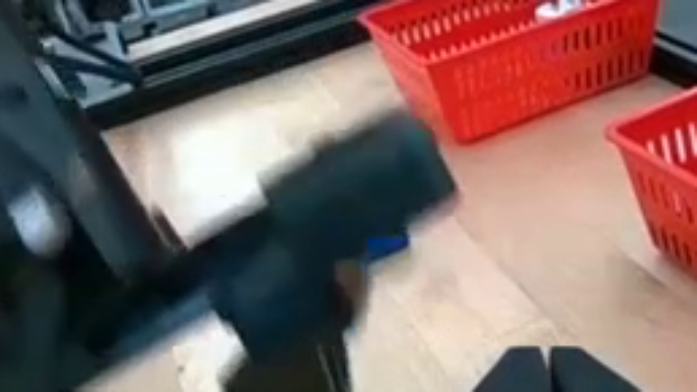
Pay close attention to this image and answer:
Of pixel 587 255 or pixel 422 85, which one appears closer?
pixel 587 255

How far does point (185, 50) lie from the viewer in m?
0.691

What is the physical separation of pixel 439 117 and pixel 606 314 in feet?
0.583

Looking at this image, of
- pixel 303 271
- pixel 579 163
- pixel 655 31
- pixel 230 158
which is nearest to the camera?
pixel 303 271

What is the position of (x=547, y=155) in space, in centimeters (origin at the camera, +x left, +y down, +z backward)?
(-10.4, -2.1, -45.0)

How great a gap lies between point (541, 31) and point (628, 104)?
0.069 meters

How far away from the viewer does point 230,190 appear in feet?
1.659

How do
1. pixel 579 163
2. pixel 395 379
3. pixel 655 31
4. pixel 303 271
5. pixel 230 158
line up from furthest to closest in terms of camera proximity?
pixel 230 158 → pixel 655 31 → pixel 579 163 → pixel 395 379 → pixel 303 271

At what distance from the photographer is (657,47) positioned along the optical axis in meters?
0.486

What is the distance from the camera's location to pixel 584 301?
0.343 m

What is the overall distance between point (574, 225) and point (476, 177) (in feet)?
0.236

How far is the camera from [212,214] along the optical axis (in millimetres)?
484

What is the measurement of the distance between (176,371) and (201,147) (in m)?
0.223

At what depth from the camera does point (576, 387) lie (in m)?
0.088

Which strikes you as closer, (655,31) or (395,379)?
(395,379)

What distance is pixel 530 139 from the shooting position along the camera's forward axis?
469mm

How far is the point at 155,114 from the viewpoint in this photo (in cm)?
63.5

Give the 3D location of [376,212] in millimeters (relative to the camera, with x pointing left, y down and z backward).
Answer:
(-6, 3, -169)

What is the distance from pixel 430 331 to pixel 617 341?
7.5cm

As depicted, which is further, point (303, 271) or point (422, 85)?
point (422, 85)

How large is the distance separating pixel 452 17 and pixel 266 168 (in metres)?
0.153

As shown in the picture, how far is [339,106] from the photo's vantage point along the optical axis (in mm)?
571

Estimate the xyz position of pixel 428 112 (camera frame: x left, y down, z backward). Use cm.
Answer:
(-4.7, -4.7, -49.9)
